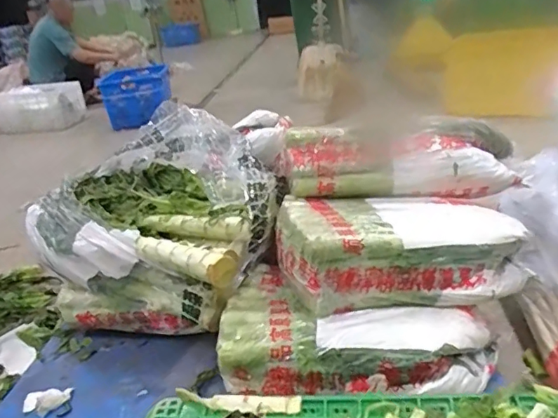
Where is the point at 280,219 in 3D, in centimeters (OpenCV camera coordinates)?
(0.3, 2.3, 108.7)

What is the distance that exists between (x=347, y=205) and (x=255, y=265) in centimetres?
22.3

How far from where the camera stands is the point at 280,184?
1.13 meters

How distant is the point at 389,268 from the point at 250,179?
374 mm

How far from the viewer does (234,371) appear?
87.6 centimetres

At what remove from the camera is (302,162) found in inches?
43.00

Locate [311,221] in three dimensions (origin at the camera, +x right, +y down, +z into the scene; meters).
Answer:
(0.059, 0.022, 0.930)

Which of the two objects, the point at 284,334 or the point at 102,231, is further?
the point at 102,231

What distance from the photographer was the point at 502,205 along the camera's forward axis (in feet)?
3.87

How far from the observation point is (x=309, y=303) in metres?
0.89

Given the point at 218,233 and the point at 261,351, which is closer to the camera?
the point at 261,351

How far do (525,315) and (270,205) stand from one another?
0.62m

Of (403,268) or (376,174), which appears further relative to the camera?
(376,174)

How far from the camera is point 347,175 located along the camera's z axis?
3.511 feet

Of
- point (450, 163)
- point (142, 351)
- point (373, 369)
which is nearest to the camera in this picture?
point (373, 369)

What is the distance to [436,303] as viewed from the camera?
919mm

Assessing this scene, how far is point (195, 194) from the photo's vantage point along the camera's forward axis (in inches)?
47.64

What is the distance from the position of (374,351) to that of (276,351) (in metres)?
0.16

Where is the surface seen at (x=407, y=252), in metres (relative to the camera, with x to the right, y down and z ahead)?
(0.223, 0.076, 0.896)

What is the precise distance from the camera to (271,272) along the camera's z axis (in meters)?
1.09

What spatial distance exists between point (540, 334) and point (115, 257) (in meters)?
0.93

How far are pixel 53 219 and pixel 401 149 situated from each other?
0.82m

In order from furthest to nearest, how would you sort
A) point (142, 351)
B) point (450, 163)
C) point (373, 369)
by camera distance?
point (142, 351), point (450, 163), point (373, 369)
